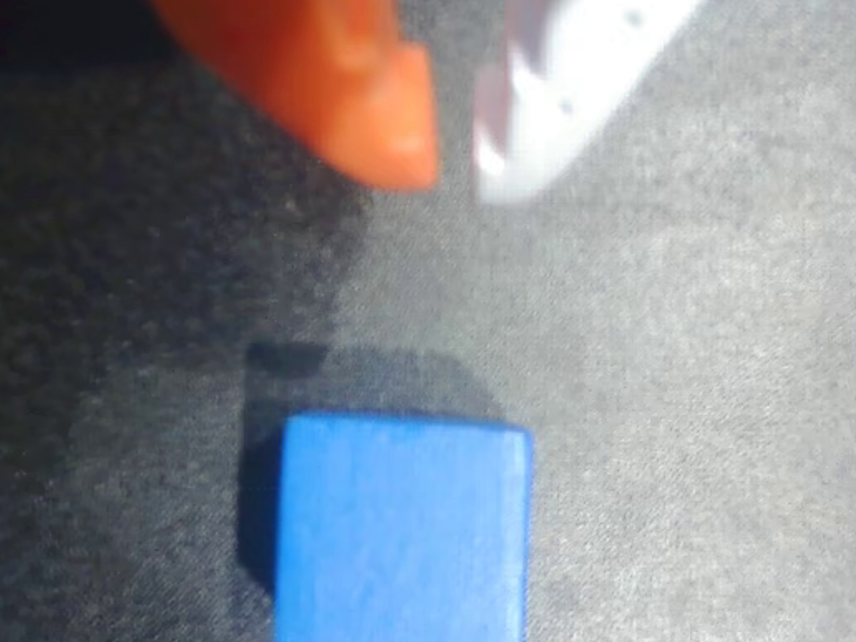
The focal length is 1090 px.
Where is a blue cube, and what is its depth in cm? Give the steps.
Location: (400, 546)
Edges: (276, 542), (528, 552)
Size in the image = sqrt((528 - 276)**2 + (552 - 542)**2) = 252 px
True size ~ 2.9 cm
Depth = focal length * true size / size in the image = 1090 * 2.9 / 252 = 12.5 cm
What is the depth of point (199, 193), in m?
0.158
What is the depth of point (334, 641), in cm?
12.3
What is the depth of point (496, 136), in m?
0.164
